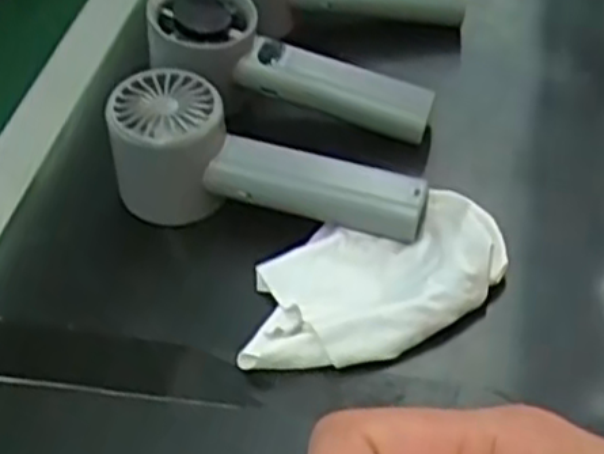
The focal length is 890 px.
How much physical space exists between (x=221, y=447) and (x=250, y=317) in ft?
0.242

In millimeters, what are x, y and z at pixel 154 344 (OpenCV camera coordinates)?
(-68, 54, 413)

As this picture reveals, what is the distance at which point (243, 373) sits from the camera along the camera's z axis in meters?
0.397

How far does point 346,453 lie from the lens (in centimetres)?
17.4

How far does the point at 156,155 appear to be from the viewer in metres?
0.436

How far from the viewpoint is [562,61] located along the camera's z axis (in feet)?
1.815

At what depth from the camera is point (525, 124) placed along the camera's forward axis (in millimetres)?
516

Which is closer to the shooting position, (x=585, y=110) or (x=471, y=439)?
(x=471, y=439)

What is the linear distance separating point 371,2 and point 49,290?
0.921ft

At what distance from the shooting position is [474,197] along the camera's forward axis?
17.67 inches

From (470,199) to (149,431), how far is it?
19.3cm

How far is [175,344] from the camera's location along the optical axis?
413 millimetres

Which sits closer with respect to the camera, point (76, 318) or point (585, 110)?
point (76, 318)

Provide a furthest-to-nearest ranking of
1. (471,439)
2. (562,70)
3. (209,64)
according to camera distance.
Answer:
(562,70) → (209,64) → (471,439)

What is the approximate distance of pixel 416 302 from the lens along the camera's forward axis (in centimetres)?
39.5

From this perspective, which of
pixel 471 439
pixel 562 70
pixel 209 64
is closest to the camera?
pixel 471 439

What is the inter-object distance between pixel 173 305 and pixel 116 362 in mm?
42

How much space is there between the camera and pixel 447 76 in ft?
1.858

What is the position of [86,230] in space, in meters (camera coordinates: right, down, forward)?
(-0.108, 0.002, 0.455)

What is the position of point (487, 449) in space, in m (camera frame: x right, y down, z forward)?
(0.038, 0.045, 0.177)

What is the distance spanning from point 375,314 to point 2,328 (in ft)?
0.576

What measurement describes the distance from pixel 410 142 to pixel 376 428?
0.337 meters

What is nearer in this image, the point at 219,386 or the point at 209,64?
the point at 219,386
